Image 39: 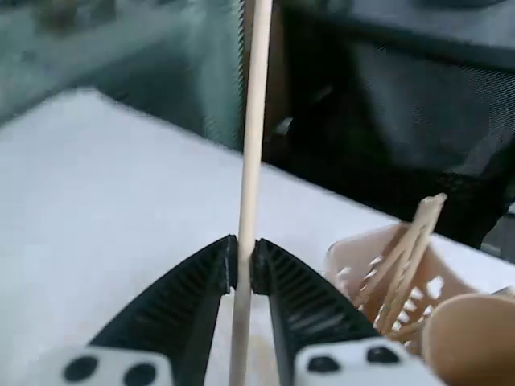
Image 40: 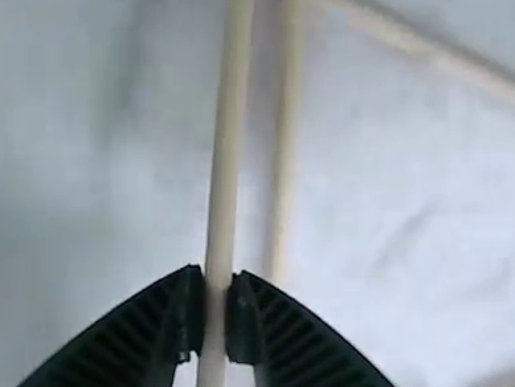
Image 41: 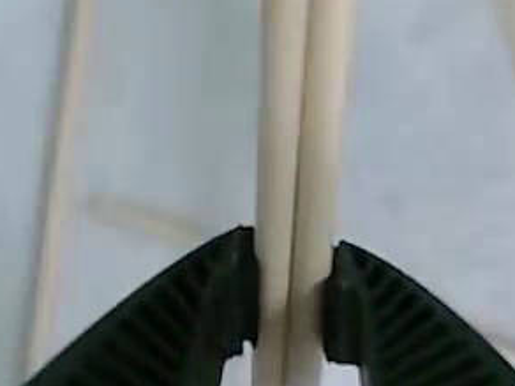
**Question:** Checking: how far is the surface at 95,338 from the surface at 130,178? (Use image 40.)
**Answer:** approx. 2.3 inches

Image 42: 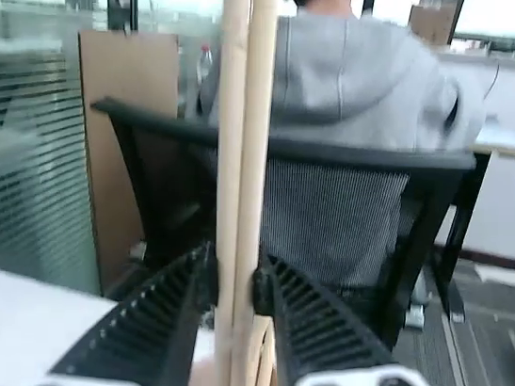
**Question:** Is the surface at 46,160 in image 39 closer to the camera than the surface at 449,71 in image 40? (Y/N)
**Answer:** N

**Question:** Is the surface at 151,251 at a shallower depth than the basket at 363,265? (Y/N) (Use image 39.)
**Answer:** N

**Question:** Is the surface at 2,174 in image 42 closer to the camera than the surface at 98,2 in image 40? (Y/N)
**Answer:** N

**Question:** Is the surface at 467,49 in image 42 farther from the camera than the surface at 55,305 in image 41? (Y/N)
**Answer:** Y

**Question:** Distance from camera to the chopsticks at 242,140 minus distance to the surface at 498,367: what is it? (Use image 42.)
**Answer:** approx. -53.4 inches

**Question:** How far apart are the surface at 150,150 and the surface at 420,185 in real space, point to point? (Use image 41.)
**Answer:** approx. 3.2 inches

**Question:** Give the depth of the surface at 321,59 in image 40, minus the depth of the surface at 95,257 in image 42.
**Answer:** -39.5 inches

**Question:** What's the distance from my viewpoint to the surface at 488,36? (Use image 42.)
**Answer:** approx. 71.2 inches

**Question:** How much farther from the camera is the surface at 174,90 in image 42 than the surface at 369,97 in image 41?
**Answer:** 43.6 inches

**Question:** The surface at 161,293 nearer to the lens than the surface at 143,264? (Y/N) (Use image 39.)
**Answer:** Y

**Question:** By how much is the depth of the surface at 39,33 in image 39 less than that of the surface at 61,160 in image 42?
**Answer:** 13.4 inches

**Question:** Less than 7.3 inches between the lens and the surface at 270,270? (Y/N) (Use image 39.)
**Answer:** Y

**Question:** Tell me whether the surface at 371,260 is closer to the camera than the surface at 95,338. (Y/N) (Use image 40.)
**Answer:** N

